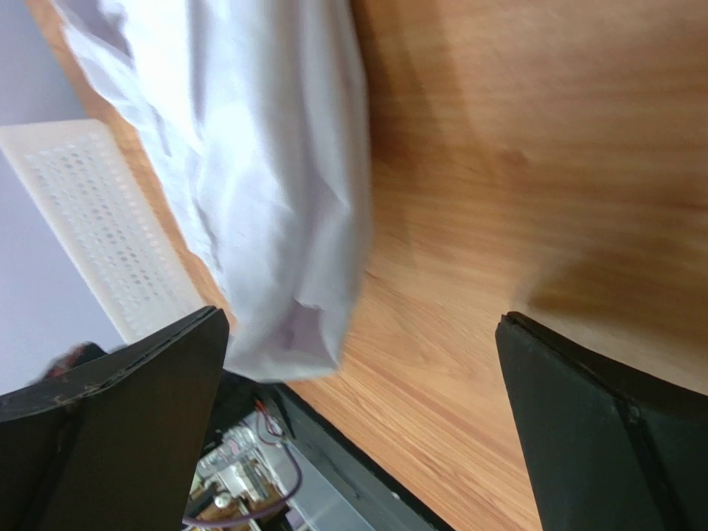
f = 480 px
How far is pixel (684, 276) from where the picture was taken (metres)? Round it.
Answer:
0.10 m from the camera.
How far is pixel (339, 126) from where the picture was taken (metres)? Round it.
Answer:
0.13 m from the camera.
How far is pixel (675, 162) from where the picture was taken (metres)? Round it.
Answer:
0.09 m from the camera.
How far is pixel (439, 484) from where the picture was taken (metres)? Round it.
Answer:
0.29 m from the camera.
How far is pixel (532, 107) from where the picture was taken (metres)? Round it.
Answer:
0.11 m from the camera.
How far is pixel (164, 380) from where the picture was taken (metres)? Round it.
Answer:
0.11 m from the camera.
